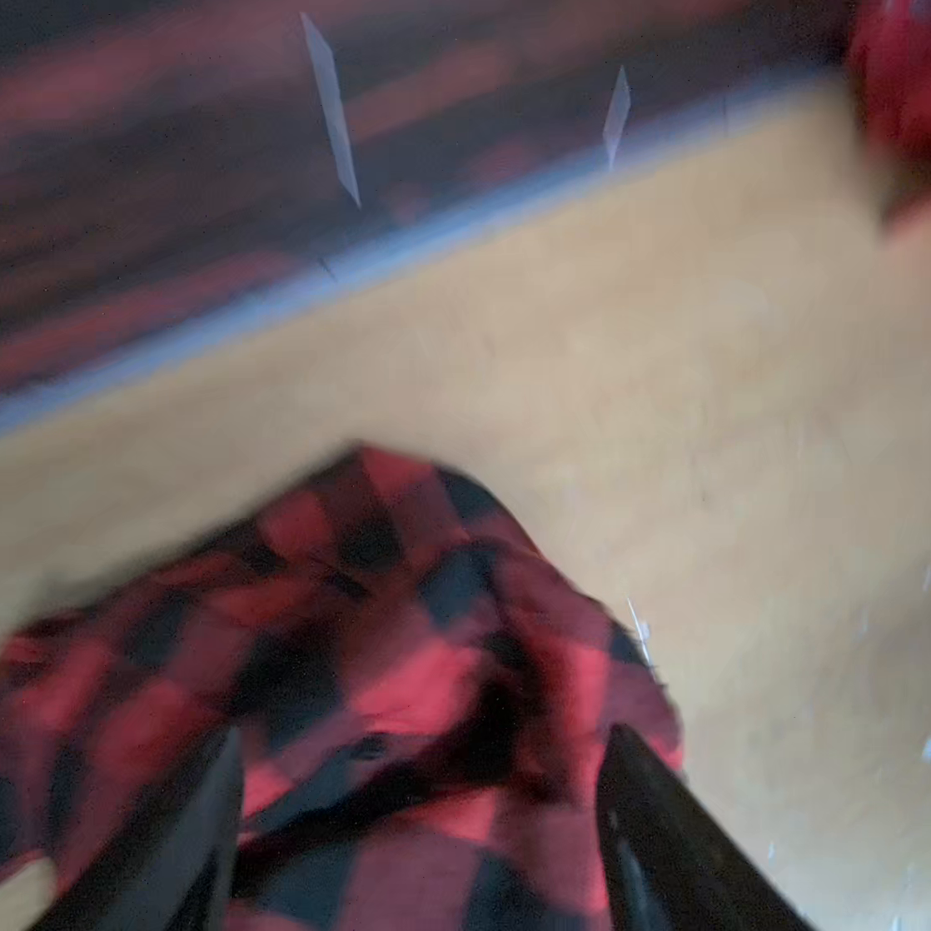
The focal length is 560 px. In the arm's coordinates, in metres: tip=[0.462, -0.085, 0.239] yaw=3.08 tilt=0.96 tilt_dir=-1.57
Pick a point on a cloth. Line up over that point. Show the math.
Cloth: at (375, 627)
Where the gripper would land: (426, 757)
Offset right in the picture ≈ -0.019 m
Offset up in the picture ≈ 0.042 m
Picture right, in the arm's axes = (cos(yaw), sin(yaw)) = (cos(3.08), sin(3.08)) = (-0.998, 0.062)
Picture up, in the arm's axes = (-sin(yaw), cos(yaw)) = (-0.062, -0.998)
Move = offset right × picture right + offset up × picture up = -0.019 × (-0.998, 0.062) + 0.042 × (-0.062, -0.998) = (0.016, -0.043) m
Goal = tip + move = (0.462, -0.085) + (0.016, -0.043) = (0.478, -0.128) m
Length of the move = √(0.016² + (-0.043)²) = 0.046 m
Already lined up (within 0.02 m)? 0.046 ≥ 0.02, so no
